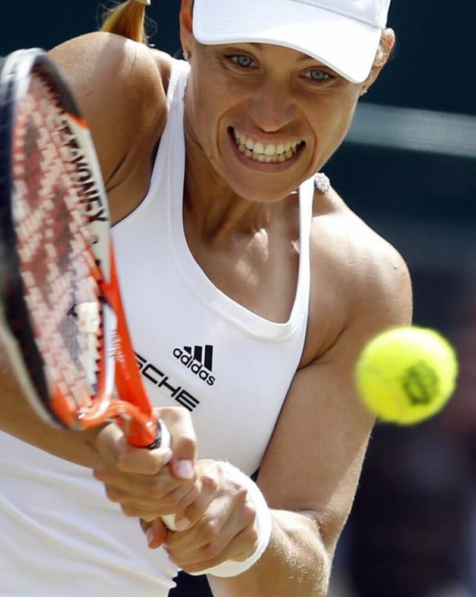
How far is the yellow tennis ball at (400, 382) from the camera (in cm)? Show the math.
Edges: (354, 375), (458, 375)
Real size: about 8.4 cm
Size in pixels = 458 - 354 = 104 px
Focal length: about 9310 px
Depth = focal length * real size / size in pixels = 9310 * 8.4 / 104 = 752.0 cm
